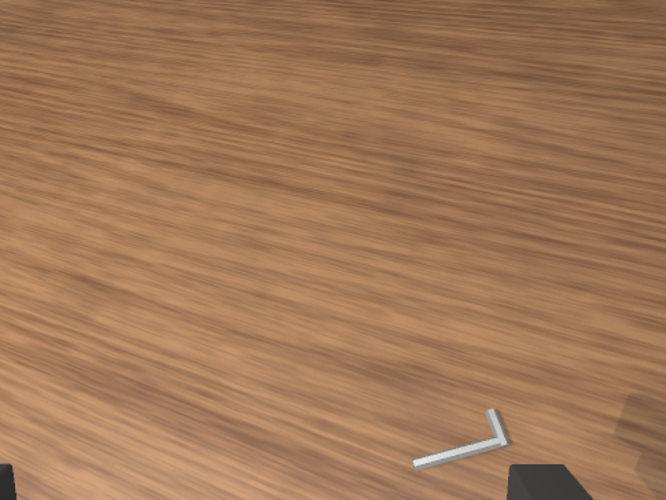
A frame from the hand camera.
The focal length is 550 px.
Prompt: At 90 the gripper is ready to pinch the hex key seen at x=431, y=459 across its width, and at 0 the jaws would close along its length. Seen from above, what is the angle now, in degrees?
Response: 12

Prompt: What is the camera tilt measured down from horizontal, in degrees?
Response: 53

